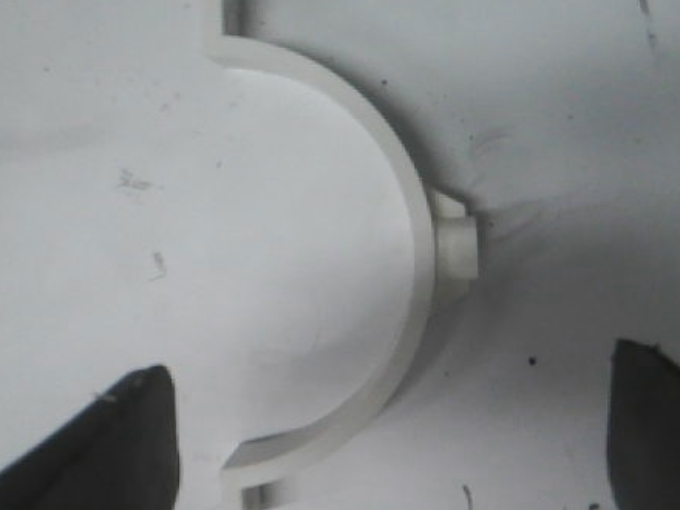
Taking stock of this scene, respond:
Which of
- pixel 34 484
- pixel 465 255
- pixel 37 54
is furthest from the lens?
pixel 37 54

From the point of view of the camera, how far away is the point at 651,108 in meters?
0.213

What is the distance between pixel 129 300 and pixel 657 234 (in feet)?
0.509

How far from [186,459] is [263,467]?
30 millimetres

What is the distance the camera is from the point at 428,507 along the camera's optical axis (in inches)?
8.90

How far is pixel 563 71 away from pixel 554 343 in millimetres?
79

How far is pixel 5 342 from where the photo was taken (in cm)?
23.4

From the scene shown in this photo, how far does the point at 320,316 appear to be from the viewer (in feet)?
0.740

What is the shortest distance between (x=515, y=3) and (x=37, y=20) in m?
0.140

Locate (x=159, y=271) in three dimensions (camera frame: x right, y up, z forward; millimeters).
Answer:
(-53, -5, 229)

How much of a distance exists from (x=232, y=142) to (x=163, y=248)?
3.7cm

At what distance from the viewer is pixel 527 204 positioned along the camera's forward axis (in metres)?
0.218

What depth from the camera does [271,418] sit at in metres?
0.229

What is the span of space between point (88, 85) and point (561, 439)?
0.566 ft

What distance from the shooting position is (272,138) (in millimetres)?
224

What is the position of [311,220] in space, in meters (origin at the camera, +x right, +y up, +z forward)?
(-0.008, 0.010, 0.224)

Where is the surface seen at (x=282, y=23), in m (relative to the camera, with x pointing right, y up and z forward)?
(-0.017, 0.068, 0.222)

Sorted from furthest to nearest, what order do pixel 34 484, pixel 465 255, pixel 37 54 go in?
pixel 37 54 → pixel 465 255 → pixel 34 484

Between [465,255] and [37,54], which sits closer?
[465,255]

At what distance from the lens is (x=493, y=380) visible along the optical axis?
0.729ft

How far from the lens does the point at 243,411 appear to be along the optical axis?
9.02 inches

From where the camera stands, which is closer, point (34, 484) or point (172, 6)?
point (34, 484)
